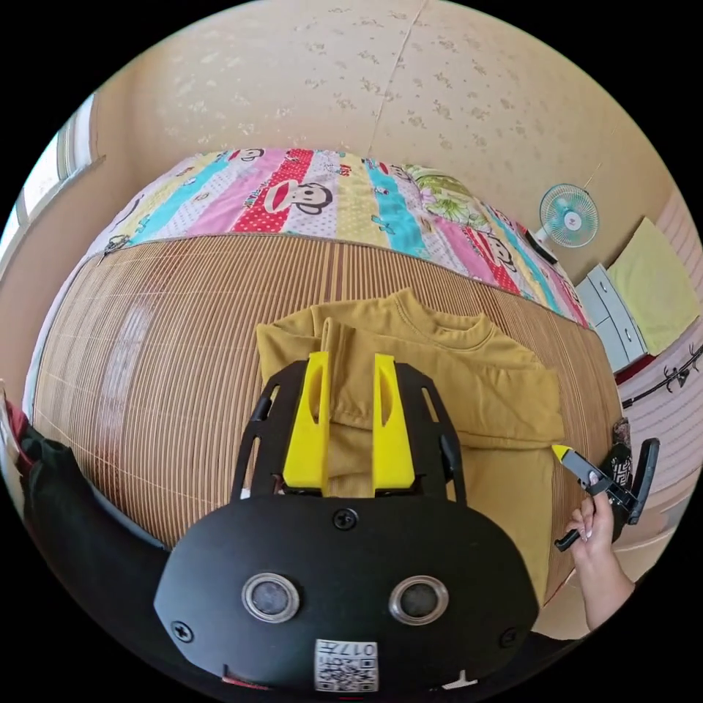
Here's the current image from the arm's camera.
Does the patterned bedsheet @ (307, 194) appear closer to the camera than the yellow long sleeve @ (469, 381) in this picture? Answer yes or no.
no
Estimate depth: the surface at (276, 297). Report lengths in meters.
0.271 m
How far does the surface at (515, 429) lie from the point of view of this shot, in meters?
0.249 m
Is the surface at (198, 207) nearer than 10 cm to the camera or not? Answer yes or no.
no
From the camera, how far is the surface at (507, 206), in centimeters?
77.9 cm
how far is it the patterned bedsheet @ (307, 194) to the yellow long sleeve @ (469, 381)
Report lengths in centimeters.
56.2 cm
